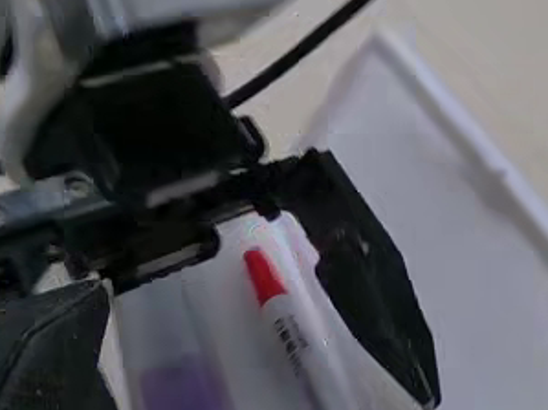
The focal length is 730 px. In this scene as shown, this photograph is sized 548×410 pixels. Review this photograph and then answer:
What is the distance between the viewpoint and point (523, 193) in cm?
21.7

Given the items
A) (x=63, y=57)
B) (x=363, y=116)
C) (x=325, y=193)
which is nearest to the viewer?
(x=63, y=57)

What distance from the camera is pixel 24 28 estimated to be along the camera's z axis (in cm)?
15.3

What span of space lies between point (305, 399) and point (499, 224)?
0.101 m

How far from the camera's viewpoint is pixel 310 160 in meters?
0.201

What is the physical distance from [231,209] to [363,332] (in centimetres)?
4.8

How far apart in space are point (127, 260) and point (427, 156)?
0.122 m

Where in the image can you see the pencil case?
(482, 330)

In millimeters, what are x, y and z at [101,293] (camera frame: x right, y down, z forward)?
(-24, 12, 100)

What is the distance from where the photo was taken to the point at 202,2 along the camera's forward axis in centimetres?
13.1

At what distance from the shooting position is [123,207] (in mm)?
170

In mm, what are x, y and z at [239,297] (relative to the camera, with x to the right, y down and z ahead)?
(-15, 40, 310)

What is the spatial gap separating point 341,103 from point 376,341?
0.484ft

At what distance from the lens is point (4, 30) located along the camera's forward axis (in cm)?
21.1

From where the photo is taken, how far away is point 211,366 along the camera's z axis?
283 millimetres

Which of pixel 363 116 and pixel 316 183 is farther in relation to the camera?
pixel 363 116

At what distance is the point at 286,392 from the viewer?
0.900ft

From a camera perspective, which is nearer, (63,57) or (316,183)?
(63,57)
